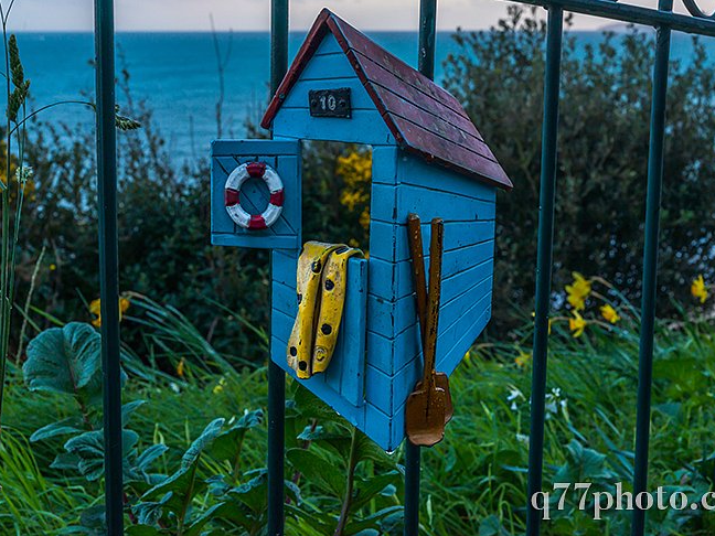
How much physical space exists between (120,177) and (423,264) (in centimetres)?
453

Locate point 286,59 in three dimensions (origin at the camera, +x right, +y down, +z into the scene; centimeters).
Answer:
(-9, -26, 106)

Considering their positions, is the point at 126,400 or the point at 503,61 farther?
the point at 503,61

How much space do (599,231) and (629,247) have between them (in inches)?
7.1

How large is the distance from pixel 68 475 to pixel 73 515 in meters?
0.35

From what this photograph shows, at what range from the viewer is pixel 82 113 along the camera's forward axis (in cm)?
1643

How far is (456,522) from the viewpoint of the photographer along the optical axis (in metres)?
2.04

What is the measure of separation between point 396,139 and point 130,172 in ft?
14.3

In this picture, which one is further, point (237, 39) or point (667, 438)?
point (237, 39)

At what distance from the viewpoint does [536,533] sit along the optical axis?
4.76ft

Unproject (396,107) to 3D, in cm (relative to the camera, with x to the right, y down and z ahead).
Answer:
(4, -16, 85)

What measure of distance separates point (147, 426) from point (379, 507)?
0.83m

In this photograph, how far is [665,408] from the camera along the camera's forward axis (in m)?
2.47

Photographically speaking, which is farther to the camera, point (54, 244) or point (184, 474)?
point (54, 244)

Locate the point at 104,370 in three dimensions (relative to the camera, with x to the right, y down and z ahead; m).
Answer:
(-0.31, 0.12, 1.04)

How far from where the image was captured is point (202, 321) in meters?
4.25

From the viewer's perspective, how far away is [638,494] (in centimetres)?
155

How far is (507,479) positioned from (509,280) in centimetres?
219

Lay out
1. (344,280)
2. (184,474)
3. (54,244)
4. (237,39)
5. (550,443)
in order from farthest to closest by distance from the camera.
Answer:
(237,39), (54,244), (550,443), (184,474), (344,280)

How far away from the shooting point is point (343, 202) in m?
4.41

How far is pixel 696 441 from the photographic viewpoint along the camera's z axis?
2421 millimetres

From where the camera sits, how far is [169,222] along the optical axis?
4.45 metres

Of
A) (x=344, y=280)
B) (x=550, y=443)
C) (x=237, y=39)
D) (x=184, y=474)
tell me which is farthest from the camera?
(x=237, y=39)
